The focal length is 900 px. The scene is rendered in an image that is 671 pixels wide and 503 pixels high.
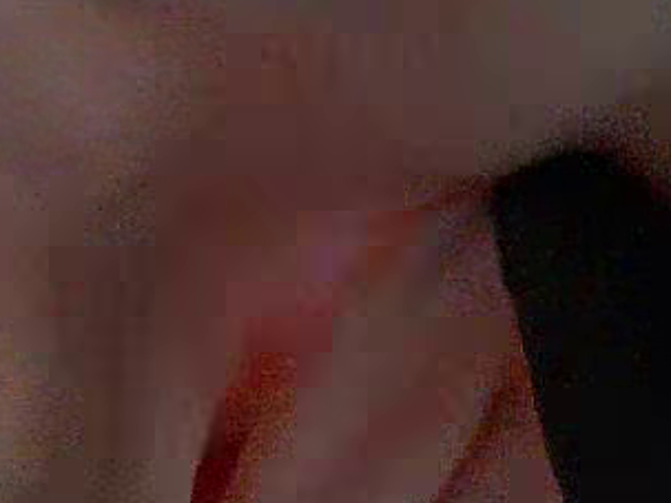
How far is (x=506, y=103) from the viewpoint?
0.077m

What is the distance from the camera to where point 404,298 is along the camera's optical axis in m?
0.103

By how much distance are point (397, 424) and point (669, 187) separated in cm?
4.5

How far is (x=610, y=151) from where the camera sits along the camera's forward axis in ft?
0.272

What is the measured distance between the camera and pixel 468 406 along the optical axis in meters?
0.105

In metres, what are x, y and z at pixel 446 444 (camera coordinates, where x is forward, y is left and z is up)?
(0.109, -0.012, -0.022)

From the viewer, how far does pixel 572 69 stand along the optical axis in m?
0.074

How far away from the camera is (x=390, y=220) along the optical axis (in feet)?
0.314

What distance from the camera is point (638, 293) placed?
72mm

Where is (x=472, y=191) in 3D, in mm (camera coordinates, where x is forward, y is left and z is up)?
(90, -13, 6)

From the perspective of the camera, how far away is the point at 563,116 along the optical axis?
0.258ft

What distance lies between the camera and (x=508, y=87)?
0.248ft

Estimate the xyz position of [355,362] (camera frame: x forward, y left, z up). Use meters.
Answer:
(0.110, -0.002, -0.013)

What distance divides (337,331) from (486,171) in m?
0.031
